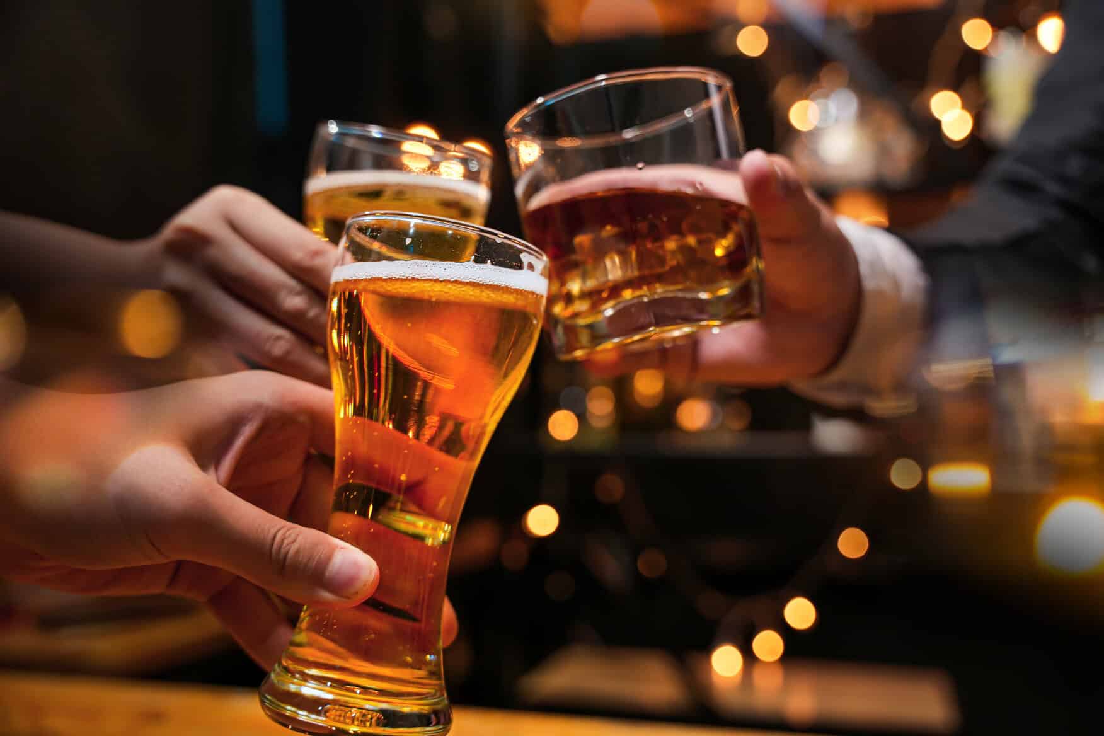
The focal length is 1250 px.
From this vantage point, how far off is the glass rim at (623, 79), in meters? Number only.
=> 0.425
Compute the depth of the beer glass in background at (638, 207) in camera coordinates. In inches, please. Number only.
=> 16.8
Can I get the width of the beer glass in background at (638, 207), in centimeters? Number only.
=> 7.7
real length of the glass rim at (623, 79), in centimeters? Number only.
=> 8.0
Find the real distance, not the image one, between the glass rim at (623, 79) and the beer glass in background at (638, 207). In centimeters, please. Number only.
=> 4.3
